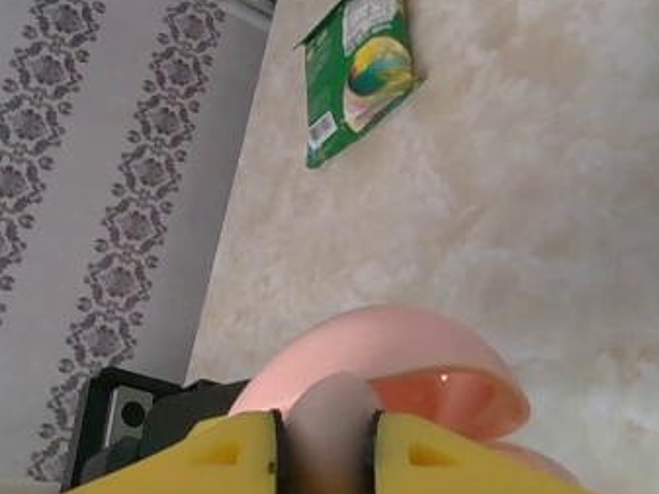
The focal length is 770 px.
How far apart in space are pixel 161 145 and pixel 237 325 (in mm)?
234

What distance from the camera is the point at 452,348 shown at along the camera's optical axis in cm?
10.0

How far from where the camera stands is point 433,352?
10.0cm

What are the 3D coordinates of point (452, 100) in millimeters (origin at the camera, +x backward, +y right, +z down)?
(-552, 89, -107)

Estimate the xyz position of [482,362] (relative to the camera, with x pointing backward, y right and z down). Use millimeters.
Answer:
(-99, 19, 14)

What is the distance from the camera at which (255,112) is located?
2.650 feet

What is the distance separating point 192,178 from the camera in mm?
835

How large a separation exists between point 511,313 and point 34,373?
0.47 meters

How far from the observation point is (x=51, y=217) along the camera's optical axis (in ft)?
2.43

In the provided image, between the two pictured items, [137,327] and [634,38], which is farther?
[137,327]

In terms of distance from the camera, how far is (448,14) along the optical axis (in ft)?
1.92

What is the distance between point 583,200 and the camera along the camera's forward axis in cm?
43.4

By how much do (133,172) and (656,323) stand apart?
56.4cm

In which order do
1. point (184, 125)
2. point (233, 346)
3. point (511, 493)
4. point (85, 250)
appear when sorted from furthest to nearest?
point (184, 125) → point (85, 250) → point (233, 346) → point (511, 493)

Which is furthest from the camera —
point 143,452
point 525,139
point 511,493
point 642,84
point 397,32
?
point 397,32

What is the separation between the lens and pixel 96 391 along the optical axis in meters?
0.19

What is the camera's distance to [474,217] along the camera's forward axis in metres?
0.50

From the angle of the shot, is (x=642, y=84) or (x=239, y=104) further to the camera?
(x=239, y=104)

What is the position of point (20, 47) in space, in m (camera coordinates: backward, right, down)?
(-0.734, -0.303, -0.196)

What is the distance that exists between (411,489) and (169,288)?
2.480 feet

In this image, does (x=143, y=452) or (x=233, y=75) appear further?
(x=233, y=75)

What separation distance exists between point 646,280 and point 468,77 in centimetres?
21.7
